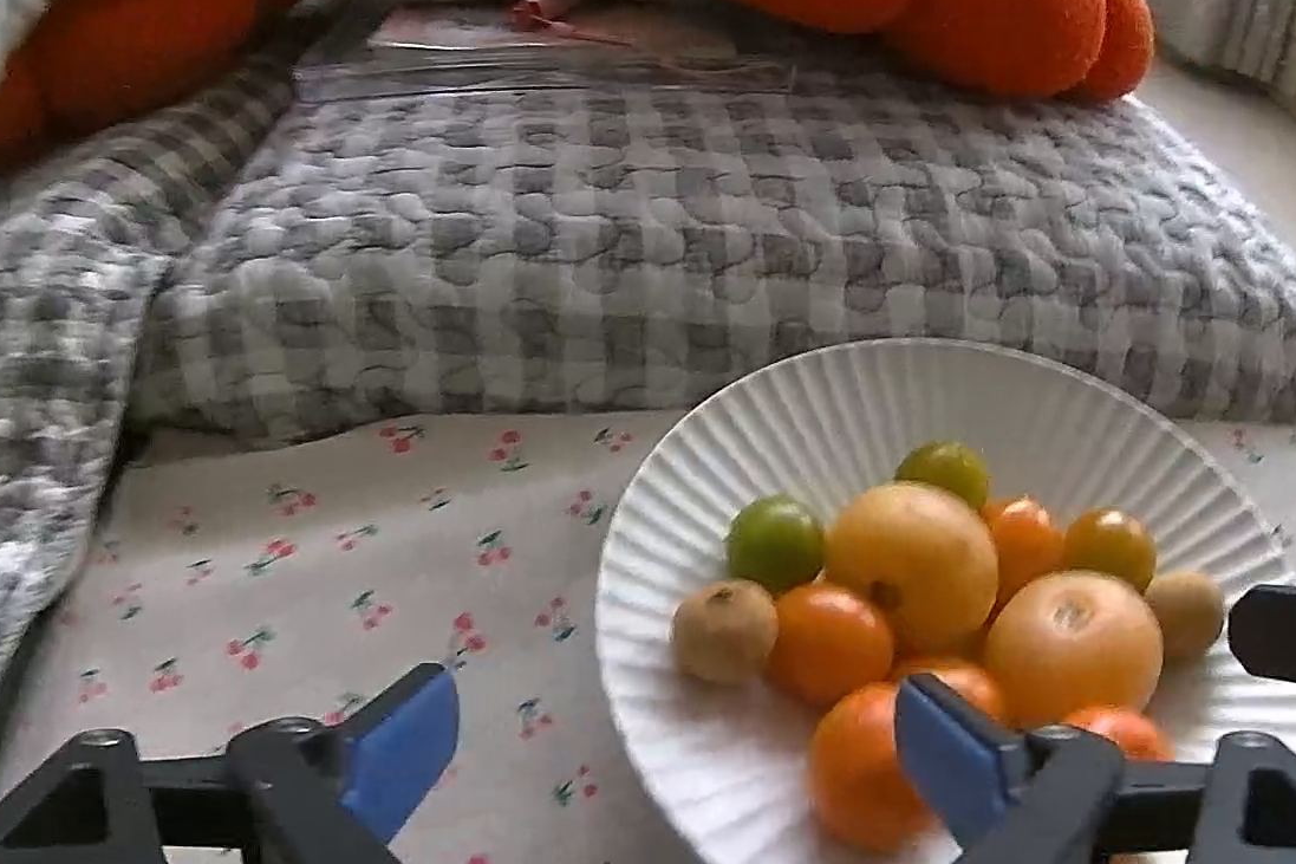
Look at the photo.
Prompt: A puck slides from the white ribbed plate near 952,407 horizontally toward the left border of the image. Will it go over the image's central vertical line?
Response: Yes.

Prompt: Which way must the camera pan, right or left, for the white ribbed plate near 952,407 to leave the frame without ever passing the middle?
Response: Left.

